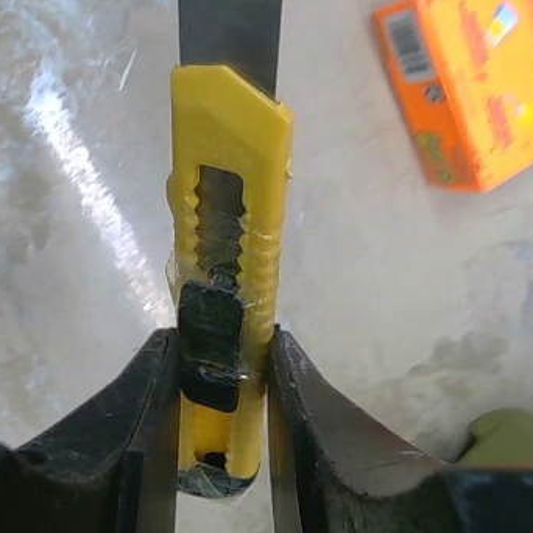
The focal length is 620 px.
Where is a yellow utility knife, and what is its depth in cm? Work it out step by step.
Pixel: (226, 189)
Edges: (168, 190), (285, 193)
Span in pixels = √((285 − 168)² + (193 − 190)²) = 117 px
True span ≈ 2.3 cm
Depth = focal length × true span ÷ span in pixels = 620 × 2.3 ÷ 117 = 12.2 cm
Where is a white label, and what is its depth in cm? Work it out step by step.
Pixel: (410, 50)
Edges: (397, 15), (420, 81)
Span in pixels = √((420 − 397)² + (81 − 15)²) = 70 px
True span ≈ 3.4 cm
Depth = focal length × true span ÷ span in pixels = 620 × 3.4 ÷ 70 = 30.1 cm
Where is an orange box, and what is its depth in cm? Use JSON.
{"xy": [524, 45], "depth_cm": 30.6}
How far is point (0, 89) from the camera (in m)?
0.263
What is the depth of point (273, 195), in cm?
11.1
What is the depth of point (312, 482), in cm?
7.3
